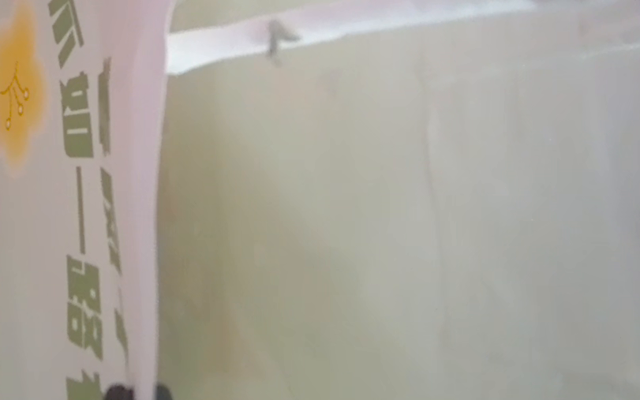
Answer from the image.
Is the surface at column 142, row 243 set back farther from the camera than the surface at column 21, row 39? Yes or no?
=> No
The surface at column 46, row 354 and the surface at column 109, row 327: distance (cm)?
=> 4.6 cm
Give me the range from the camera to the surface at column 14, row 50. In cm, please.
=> 13.4 cm
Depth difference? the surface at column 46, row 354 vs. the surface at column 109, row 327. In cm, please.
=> 3.2 cm
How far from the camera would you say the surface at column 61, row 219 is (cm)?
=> 11.2 cm
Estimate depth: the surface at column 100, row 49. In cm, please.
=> 8.9 cm
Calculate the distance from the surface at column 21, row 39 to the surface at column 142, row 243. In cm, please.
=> 9.0 cm
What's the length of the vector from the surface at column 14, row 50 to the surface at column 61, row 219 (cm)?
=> 5.8 cm
